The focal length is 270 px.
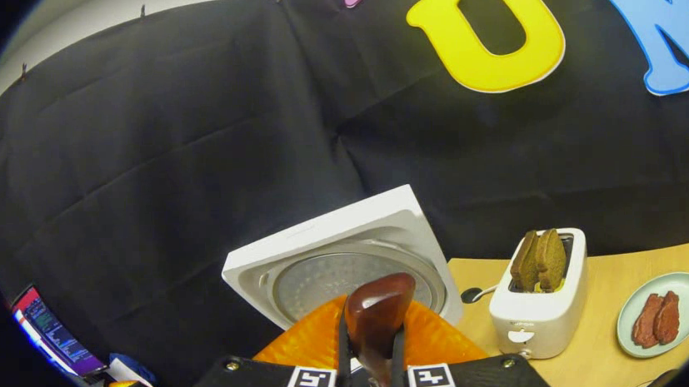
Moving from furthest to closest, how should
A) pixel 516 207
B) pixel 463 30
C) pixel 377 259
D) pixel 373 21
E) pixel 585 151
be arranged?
1. pixel 373 21
2. pixel 516 207
3. pixel 463 30
4. pixel 585 151
5. pixel 377 259

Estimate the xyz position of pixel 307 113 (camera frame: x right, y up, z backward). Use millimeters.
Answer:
(-142, 332, -942)

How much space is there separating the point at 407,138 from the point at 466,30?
375 millimetres

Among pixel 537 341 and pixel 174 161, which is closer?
pixel 537 341

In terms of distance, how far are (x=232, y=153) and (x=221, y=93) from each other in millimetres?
257

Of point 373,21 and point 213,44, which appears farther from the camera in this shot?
point 213,44

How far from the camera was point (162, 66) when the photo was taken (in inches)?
28.22

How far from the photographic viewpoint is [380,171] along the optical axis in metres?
0.87

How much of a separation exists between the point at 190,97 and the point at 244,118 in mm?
228

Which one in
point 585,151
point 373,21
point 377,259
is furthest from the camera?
point 373,21

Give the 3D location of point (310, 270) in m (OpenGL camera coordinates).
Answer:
(-0.033, -0.082, -0.240)

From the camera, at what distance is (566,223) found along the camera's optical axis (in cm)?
44.1

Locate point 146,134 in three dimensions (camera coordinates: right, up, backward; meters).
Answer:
(-0.733, 0.232, -0.761)

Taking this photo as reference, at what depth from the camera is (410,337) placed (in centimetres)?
10.1

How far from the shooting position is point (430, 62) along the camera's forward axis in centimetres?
54.3

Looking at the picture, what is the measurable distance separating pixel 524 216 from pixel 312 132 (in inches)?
29.50

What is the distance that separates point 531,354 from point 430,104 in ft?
2.12

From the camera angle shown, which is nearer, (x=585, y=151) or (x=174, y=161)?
(x=585, y=151)

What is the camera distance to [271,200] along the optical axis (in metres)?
0.86

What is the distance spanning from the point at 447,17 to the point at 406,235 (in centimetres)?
55.3

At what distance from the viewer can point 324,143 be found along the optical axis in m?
0.96

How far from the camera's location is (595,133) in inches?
12.50

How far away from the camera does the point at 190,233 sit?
82.9 centimetres
